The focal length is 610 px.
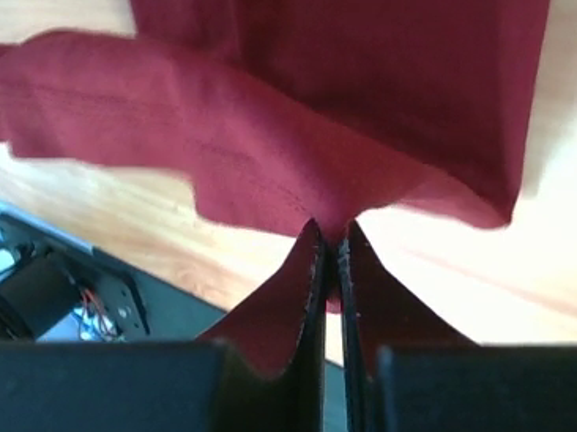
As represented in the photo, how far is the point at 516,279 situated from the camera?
27.8 centimetres

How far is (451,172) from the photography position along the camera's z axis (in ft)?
0.81

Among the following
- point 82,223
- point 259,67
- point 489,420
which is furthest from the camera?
point 82,223

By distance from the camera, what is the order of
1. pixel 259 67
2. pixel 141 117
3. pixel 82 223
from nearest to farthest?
1. pixel 141 117
2. pixel 259 67
3. pixel 82 223

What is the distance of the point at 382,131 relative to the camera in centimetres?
25.5

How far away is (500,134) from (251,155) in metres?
0.11

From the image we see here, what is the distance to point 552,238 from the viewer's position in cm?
25.1

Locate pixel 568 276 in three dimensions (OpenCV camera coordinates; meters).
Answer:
(0.121, 0.026, 0.258)

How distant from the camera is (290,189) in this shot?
0.16 meters

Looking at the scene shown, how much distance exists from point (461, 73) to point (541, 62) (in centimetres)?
3.0

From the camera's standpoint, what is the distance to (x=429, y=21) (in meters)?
0.22

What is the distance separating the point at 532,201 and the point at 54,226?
460 mm

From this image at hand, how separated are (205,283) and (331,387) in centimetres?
38.2

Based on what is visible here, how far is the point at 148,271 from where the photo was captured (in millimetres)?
514

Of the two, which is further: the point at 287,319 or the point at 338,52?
the point at 338,52

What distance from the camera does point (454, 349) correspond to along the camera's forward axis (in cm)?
3.5

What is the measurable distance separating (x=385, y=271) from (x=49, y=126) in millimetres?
137

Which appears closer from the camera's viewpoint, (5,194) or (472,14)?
(472,14)

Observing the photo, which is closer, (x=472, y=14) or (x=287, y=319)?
(x=287, y=319)

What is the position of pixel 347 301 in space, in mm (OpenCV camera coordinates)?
(9, 13, 97)

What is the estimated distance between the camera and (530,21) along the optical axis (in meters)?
0.20

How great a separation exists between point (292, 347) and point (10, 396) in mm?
44

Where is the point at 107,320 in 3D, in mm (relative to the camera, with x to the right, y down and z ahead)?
(-167, 96, 599)
